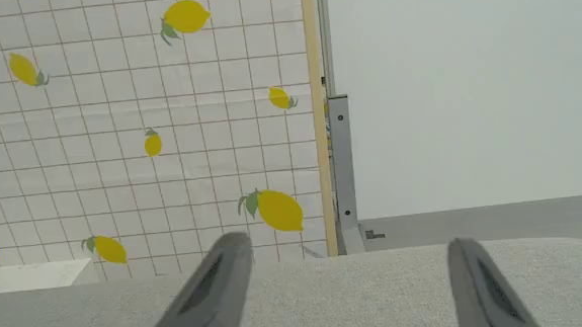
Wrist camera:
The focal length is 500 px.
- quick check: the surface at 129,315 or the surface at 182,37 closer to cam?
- The surface at 129,315.
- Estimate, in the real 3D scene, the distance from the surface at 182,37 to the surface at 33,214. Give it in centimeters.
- About 45.7 centimetres.
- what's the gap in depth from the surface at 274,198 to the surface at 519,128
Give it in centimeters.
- About 15.5 centimetres.
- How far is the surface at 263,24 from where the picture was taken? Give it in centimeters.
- About 87.4 centimetres.
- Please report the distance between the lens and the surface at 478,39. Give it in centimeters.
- About 107.2 centimetres.
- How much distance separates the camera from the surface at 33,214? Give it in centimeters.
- About 99.8 centimetres.
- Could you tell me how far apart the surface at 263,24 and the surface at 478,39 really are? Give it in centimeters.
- About 49.1 centimetres.
